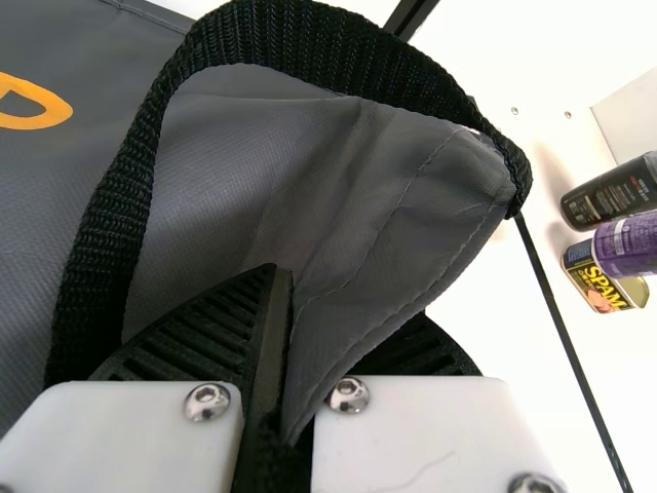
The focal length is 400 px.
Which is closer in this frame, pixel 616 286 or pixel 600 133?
pixel 616 286

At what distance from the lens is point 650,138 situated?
62.6 centimetres

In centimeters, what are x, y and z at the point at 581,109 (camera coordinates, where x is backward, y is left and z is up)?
(-67.5, -43.1, 22.3)

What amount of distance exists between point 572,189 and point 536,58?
0.20 metres

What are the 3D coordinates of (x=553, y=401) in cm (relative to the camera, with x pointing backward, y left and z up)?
(-42.4, -24.1, -17.2)

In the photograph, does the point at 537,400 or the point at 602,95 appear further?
the point at 602,95

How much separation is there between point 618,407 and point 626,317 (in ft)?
0.42

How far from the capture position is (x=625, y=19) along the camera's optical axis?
18.76 inches

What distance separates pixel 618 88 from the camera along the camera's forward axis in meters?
0.65

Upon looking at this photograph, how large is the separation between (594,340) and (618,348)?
45 millimetres

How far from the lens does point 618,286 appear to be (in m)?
0.46

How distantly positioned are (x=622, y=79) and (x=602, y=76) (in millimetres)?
60

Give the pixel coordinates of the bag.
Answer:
(349, 185)

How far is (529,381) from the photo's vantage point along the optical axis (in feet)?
1.37

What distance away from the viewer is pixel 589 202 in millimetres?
521

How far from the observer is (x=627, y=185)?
0.48m

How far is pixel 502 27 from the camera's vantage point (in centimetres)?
43.4
